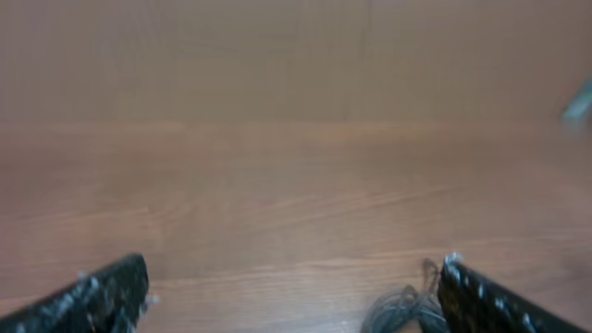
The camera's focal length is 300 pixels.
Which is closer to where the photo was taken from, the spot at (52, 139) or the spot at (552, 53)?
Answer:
the spot at (52, 139)
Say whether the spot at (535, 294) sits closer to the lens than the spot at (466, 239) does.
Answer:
yes
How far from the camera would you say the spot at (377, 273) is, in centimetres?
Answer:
39.6 cm
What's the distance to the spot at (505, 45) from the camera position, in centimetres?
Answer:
69.4 cm
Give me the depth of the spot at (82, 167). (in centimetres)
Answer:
48.9 cm
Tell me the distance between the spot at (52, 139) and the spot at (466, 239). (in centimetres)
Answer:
72.8 cm
